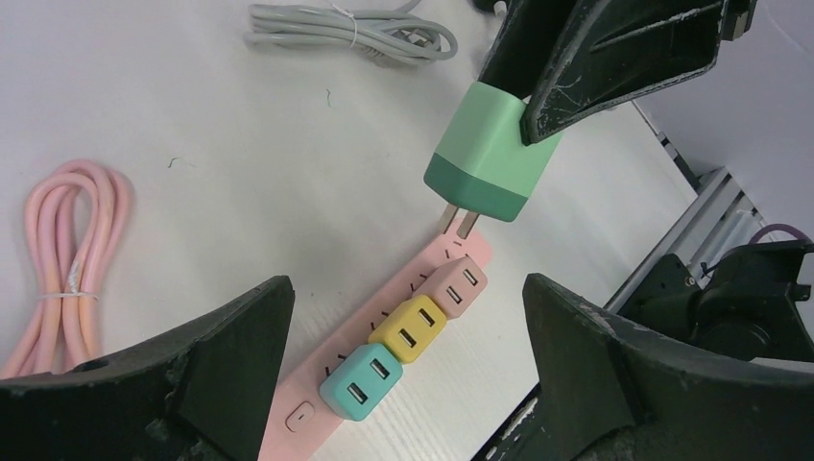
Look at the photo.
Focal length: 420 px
Operator: Based on the image, should the gripper go left or right to approach the pink socket strip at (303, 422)?
Robot: left
Operator: what's the camera-frame offset from the yellow plug at (414, 324) to the pink socket strip at (303, 422) (left/right, up/down, forward/back)? (in m) Round it. Positive means right and up and forward.
Robot: (-0.07, -0.06, 0.00)
Operator: As pictured, are the gripper fingers to the right or the left of the teal plug at (366, 376)?
Robot: right
